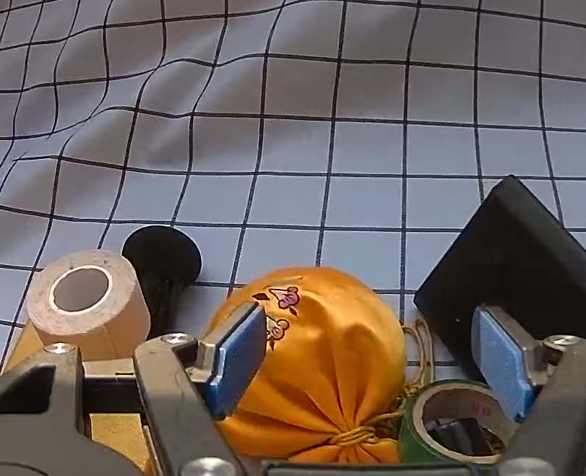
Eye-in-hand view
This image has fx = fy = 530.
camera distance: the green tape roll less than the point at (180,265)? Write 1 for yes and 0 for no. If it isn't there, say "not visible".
1
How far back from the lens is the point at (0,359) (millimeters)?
About 261 mm
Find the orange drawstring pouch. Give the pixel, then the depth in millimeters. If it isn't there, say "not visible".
(321,360), 192 mm
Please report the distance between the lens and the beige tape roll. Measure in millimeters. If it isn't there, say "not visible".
About 208 mm
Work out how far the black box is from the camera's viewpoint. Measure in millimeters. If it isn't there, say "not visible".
About 185 mm
